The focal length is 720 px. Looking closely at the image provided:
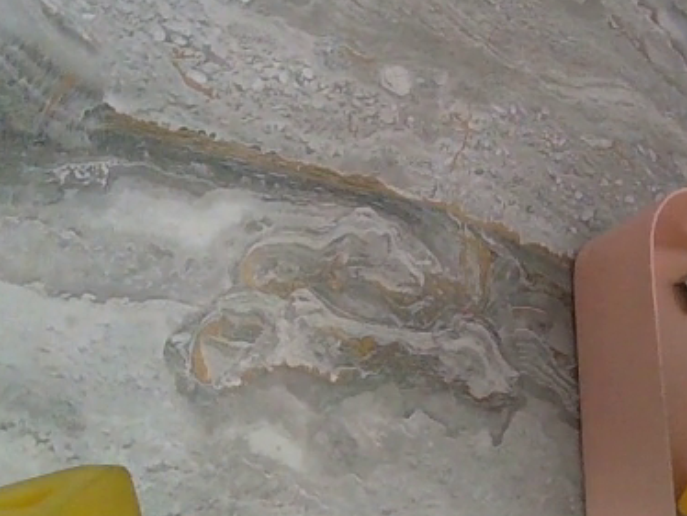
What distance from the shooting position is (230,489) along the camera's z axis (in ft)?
0.610

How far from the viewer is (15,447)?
0.561 ft

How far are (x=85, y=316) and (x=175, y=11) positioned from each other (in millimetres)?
86

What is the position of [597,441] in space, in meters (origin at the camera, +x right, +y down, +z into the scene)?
(0.079, 0.058, 0.219)

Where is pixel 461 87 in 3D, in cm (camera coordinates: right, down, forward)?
(3.9, -5.7, 23.6)

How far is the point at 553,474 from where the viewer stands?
22.2cm

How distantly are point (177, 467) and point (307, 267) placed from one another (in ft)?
0.200

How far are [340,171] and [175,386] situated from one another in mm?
75

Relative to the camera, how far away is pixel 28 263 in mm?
179

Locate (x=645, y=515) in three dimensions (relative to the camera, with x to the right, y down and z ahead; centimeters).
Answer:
(8.5, 7.3, 19.5)

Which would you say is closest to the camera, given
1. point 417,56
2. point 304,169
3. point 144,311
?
point 144,311

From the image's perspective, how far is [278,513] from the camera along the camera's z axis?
0.620ft

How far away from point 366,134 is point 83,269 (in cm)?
8.8

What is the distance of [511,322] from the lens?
226 mm

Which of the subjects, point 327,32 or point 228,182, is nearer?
point 228,182

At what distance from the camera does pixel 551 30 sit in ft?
0.842

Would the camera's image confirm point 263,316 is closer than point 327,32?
Yes

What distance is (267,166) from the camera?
0.206 meters

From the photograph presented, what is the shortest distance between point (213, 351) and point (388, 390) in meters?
0.050

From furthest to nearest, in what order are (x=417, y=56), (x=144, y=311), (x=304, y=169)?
1. (x=417, y=56)
2. (x=304, y=169)
3. (x=144, y=311)

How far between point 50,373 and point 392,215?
99mm

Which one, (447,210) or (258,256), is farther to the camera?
(447,210)

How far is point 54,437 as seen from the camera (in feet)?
0.572
